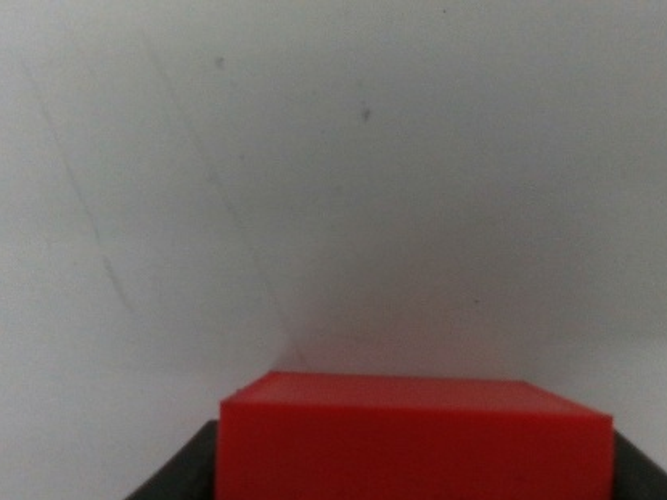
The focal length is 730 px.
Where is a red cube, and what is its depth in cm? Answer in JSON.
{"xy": [394, 476], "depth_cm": 9.5}
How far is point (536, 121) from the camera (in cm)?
14.5
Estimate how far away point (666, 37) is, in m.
0.146
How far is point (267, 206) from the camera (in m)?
0.141
